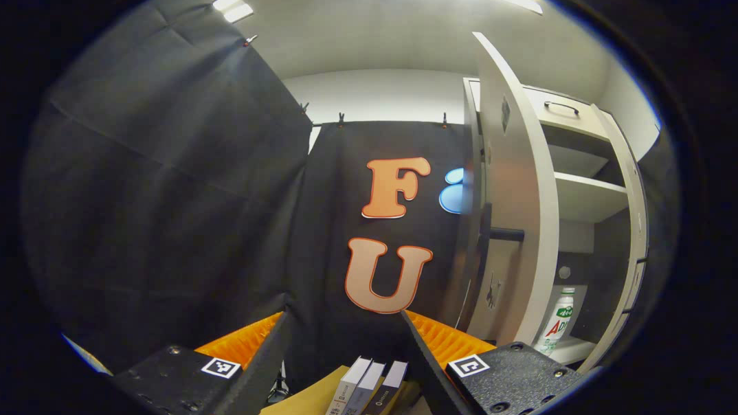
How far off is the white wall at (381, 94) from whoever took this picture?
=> 162.5 centimeters
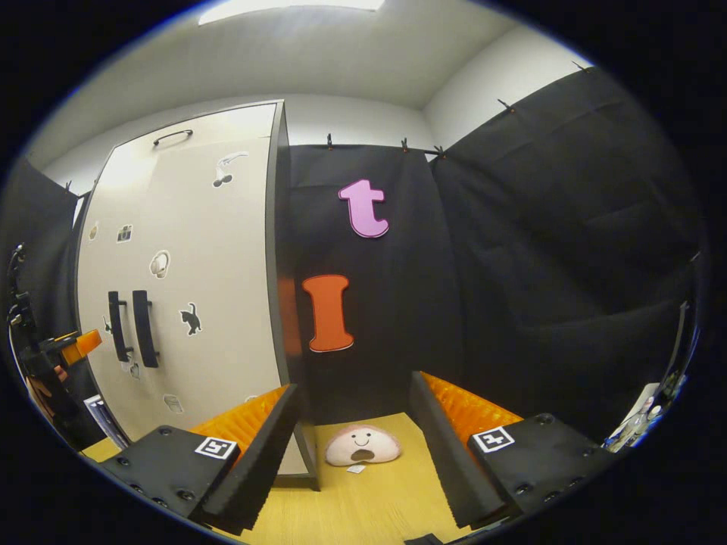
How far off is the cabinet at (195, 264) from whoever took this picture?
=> 34.5 centimeters
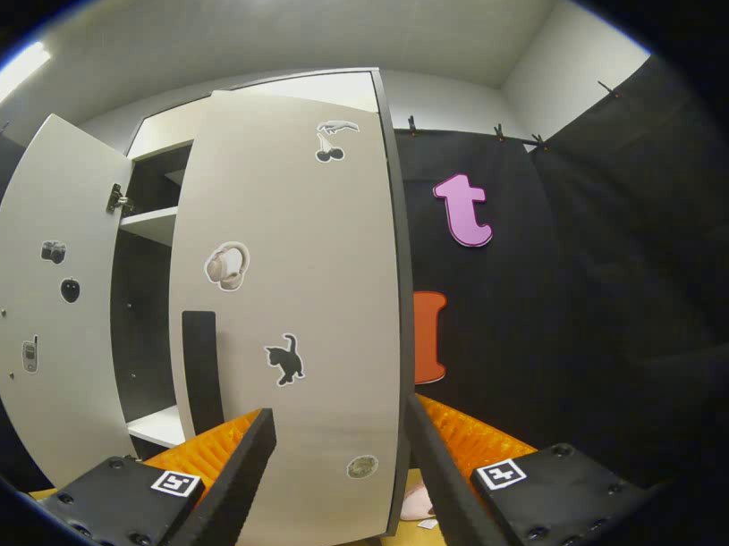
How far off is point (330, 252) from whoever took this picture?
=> 35.6 centimeters
